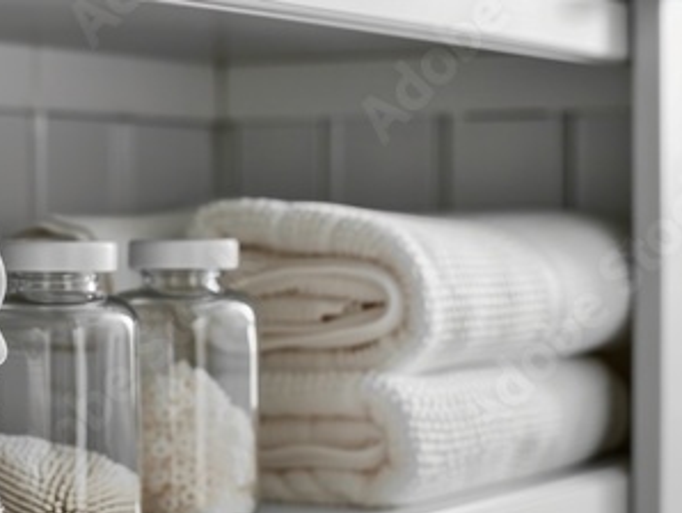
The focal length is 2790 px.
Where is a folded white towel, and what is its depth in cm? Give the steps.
Position in the image: (419, 282)
Edge pixels: (191, 232), (625, 296)
Size in pixels = sqrt((625 - 191)^2 + (296 - 232)^2) = 439 px
True size: about 24.6 cm
Depth = focal length * true size / size in pixels = 2790 * 24.6 / 439 = 156.3 cm
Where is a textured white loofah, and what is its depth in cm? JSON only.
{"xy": [195, 452], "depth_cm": 145.9}
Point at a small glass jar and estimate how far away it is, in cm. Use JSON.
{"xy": [65, 399], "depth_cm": 140.1}
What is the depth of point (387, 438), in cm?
151.8
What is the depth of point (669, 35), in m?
1.695
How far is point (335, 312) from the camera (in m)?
1.548
